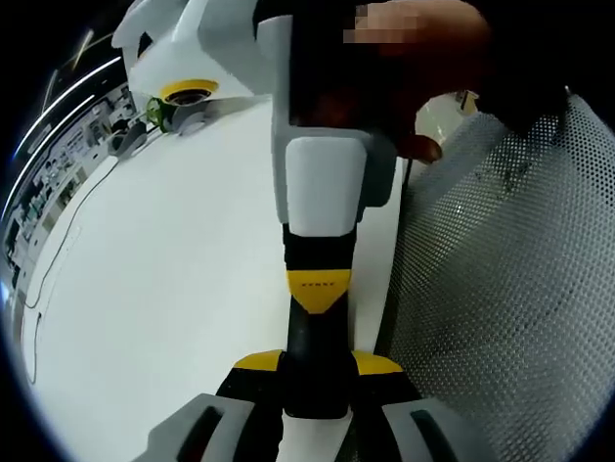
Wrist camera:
What depth would a depth sensor at the camera report for the white bench near [173, 291]? Use inches. Number only.
=> 6.0
I'd like to know which is nearer the camera: the surface at [396, 323] or the slim black remote control near [315, 335].
=> slim black remote control near [315, 335]
Taking depth into account, what's the distance between the surface at [241, 178] and the white bench near [173, 291]? Use inches. Number only.
=> 6.1
From where this photo was taken, how far away is the surface at [394, 294]? Use inches. Number only.
=> 5.8
Is distance camera to the surface at [212, 303] smaller than 8 inches? (yes/no)
=> yes
